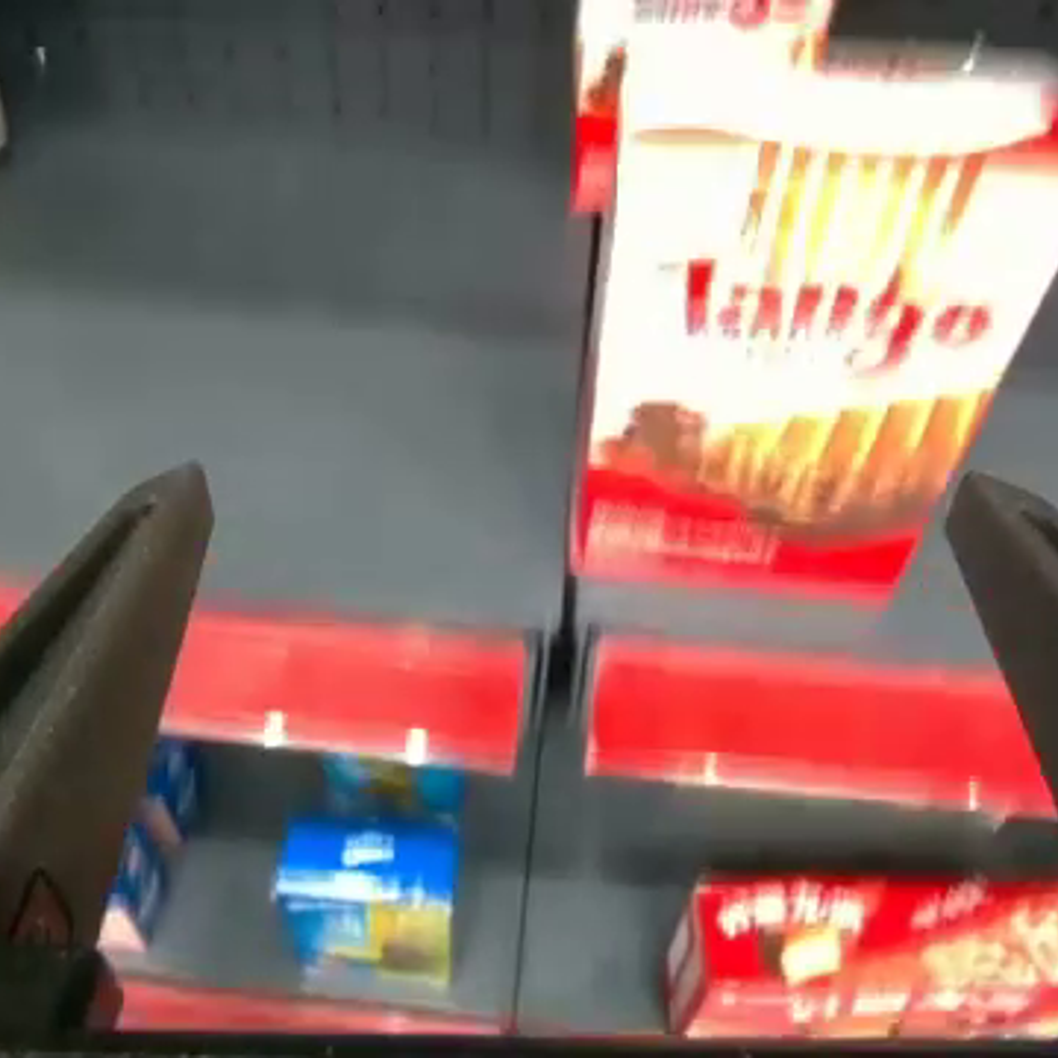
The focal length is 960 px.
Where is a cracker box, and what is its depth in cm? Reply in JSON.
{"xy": [853, 204], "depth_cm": 19.4}
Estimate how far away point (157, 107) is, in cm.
48.3
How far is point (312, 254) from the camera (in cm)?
40.4
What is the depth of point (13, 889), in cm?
7.2
